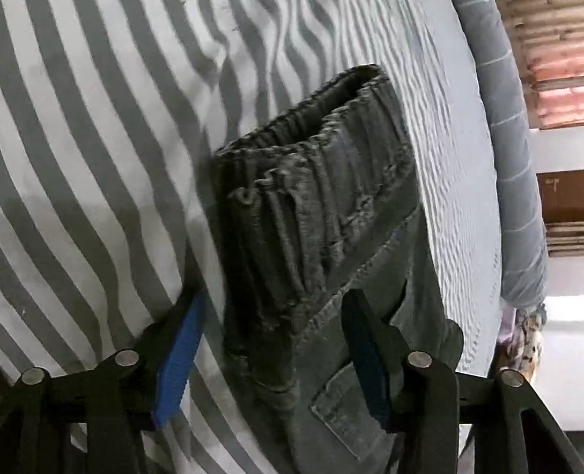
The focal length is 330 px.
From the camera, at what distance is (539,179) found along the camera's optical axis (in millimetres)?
2912

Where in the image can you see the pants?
(324, 232)

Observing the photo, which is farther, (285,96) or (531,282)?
(531,282)

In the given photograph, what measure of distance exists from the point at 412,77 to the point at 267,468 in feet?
1.061

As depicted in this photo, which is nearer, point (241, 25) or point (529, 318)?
point (241, 25)

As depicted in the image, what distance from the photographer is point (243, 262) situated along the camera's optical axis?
0.114 meters

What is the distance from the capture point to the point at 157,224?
100 millimetres

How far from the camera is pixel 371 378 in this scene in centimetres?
7.9

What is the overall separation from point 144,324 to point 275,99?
104 millimetres

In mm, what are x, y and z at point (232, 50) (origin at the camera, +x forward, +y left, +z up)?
(115, 23, 74)

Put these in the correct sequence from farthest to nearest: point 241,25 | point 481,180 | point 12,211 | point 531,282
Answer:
point 531,282 → point 481,180 → point 241,25 → point 12,211

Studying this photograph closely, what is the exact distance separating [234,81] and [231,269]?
7.2 cm

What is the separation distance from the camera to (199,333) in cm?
10.6

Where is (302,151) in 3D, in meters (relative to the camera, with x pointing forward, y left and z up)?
(0.112, -0.004, 0.029)

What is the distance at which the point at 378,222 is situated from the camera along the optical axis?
15.6 cm

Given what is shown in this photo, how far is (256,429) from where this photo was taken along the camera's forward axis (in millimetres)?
137

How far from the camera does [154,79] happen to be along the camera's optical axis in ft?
0.307

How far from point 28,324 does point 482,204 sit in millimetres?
703
